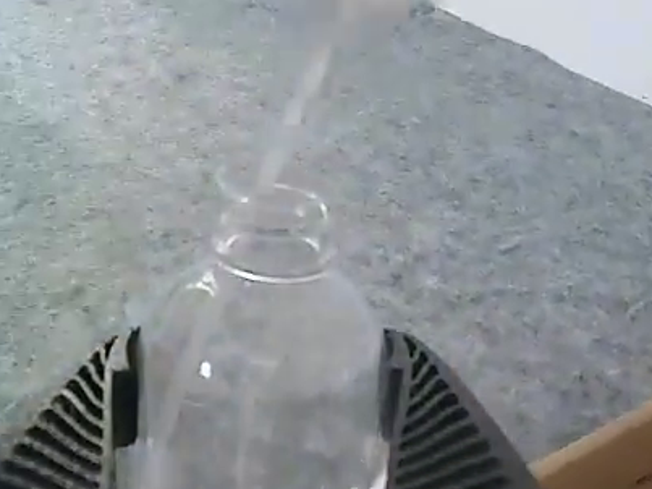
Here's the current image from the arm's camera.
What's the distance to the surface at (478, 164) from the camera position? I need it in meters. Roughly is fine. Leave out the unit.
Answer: 0.45
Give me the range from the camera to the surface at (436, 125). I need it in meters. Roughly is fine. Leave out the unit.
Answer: 0.47
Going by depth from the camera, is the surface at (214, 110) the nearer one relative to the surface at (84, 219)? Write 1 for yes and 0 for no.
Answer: 0
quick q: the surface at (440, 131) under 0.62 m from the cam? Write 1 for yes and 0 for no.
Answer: 1
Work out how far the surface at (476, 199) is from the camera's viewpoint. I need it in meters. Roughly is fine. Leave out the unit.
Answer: 0.42
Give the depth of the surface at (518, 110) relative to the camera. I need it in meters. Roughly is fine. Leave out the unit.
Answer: 0.50
